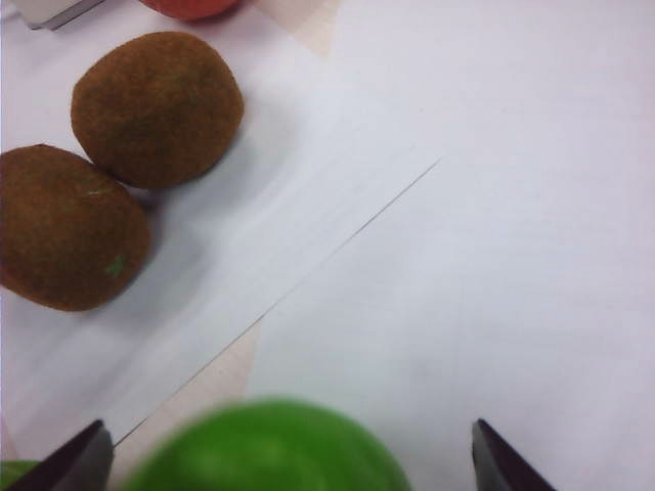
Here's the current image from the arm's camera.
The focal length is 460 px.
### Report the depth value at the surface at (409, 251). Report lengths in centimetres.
19.1

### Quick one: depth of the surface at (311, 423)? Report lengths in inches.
4.5

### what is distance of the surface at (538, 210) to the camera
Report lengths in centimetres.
18.8

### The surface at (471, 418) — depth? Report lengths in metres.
0.163

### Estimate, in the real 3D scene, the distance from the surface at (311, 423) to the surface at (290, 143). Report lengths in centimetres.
14.3

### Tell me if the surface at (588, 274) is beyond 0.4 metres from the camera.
no

